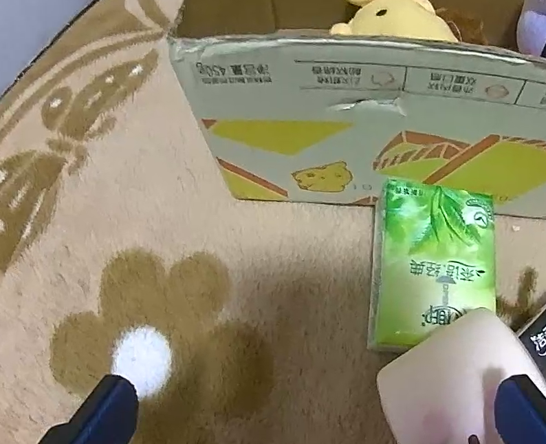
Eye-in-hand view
Question: what depth is the yellow plush at x=391, y=12 at
No need to be exact.
Answer: 21 cm

Question: Can you measure the cardboard box at x=460, y=116 to the yellow plush at x=391, y=12? No need to be exact.
Answer: 10 cm

Question: I'd like the distance from the camera to the cardboard box at x=460, y=116. No need to be exact.
Answer: 14 cm

Question: Need depth of the surface at x=34, y=430 from the camera. No need to be exact.
Answer: 18 cm

Question: I'm checking: the surface at x=342, y=154 further than 11 cm from the camera? (yes/no)
Answer: yes

Question: Estimate the distance between the camera and the surface at x=71, y=96. No need to be exact.
Answer: 32 cm

Question: Which is nearer in depth, the surface at x=58, y=64 or the surface at x=167, y=292?
Answer: the surface at x=167, y=292

Question: The surface at x=189, y=122 — depth? No need to be exact.
Answer: 27 cm

